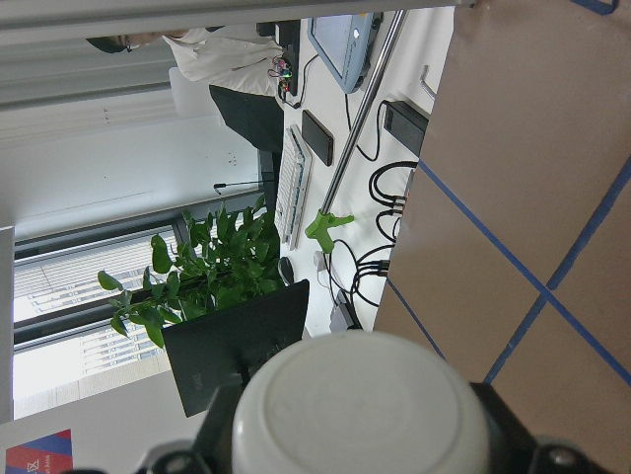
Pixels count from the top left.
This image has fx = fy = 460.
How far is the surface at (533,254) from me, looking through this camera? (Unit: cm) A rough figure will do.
47 cm

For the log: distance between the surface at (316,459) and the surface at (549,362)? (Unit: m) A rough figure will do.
0.46 m

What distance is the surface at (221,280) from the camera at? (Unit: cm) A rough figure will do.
298 cm

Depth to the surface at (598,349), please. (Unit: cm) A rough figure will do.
42 cm

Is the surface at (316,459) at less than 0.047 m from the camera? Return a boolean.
false

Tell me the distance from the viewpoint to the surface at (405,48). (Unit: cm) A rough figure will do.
69 cm

